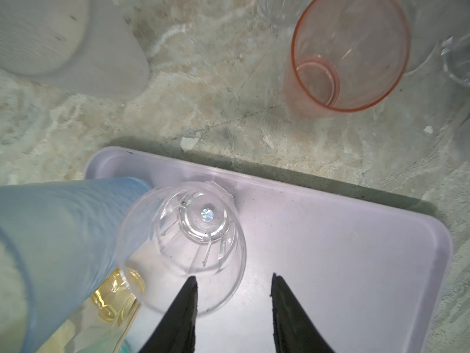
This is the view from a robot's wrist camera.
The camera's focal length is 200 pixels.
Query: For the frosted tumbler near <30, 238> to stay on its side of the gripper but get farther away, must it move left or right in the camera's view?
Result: Left
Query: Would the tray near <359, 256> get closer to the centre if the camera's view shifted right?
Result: Yes
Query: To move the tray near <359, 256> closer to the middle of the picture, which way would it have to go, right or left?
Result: Left
